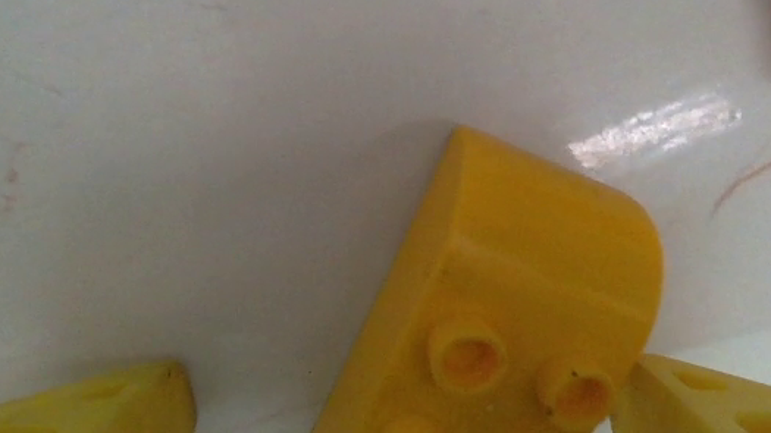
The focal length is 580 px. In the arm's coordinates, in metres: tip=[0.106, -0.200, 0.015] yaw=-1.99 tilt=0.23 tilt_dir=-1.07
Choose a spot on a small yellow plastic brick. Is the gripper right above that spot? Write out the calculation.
Small yellow plastic brick: at (507, 329)
Where the gripper would land: (398, 385)
Gap right in the image ~ 0.011 m
Gap up in the image ~ 0.019 m
Image right, in the arm's axes = (cos(yaw), sin(yaw)) = (cos(-1.99), sin(-1.99)) = (-0.407, -0.913)
Image up, in the arm's axes = (-sin(yaw), cos(yaw)) = (0.913, -0.407)
Move = gap right * image right + gap up * image up = 0.011 * (-0.407, -0.913) + 0.019 * (0.913, -0.407) = (0.013, -0.018) m
New position = tip + move = (0.106, -0.200) + (0.013, -0.018) = (0.119, -0.218) m
Distance to move = sqrt(0.013**2 + (-0.018)**2) = 0.022 m
Lined up (within 0.02 m)? 0.022 >= 0.02, so no
